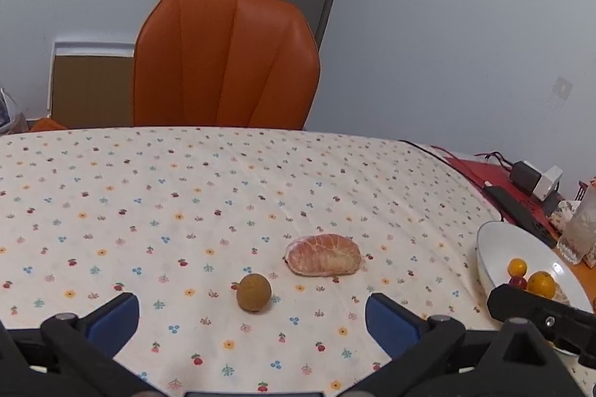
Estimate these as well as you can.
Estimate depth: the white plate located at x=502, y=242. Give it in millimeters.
Roughly 369 mm.
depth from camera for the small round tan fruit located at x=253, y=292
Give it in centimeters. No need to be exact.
Roughly 25 cm.
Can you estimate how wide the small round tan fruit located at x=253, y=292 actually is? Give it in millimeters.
Roughly 27 mm.
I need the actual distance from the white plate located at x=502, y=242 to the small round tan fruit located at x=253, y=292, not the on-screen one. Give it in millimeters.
Roughly 335 mm.
